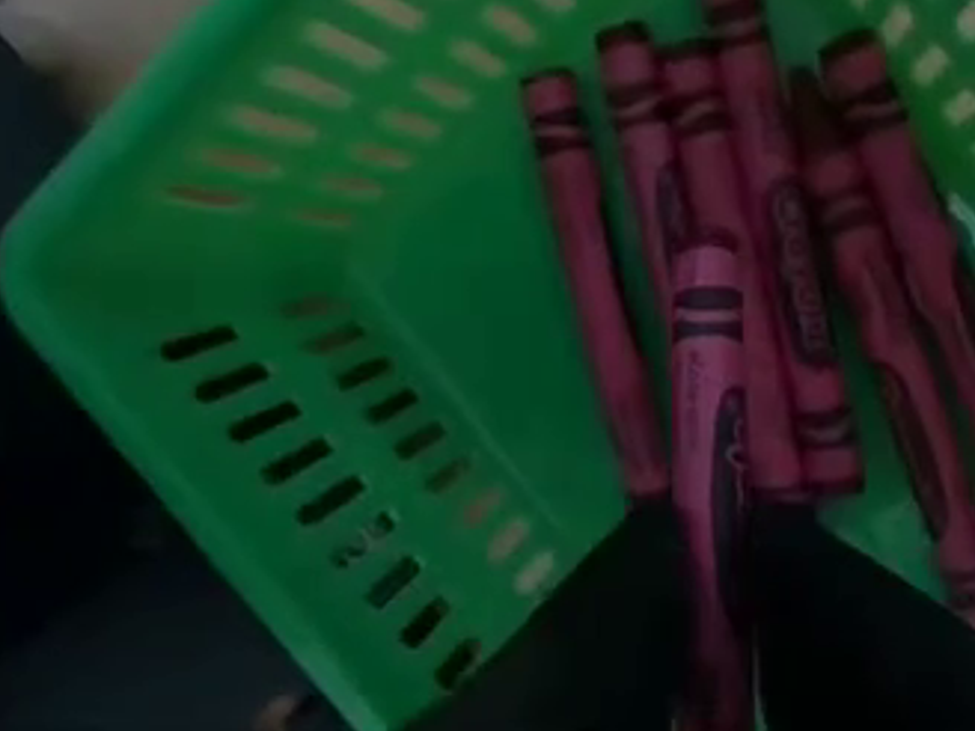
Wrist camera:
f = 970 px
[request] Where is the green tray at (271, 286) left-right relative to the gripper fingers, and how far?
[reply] Left: 66 millimeters
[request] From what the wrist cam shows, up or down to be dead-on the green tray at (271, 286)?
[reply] Up
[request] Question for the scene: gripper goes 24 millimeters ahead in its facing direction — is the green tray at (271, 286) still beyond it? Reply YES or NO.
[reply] YES
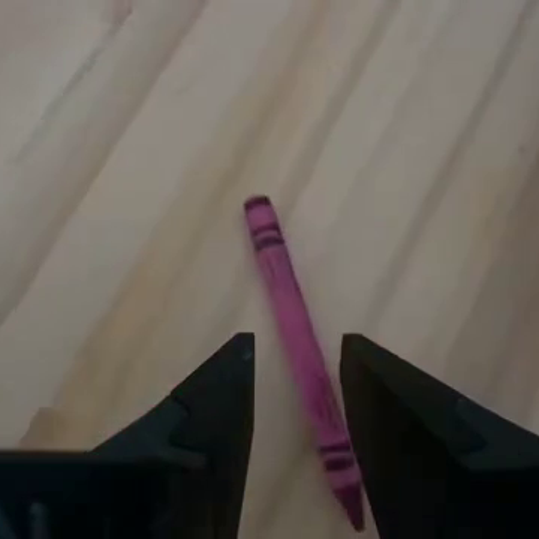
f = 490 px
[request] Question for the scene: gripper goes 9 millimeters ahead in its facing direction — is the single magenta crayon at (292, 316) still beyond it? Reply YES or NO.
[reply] YES
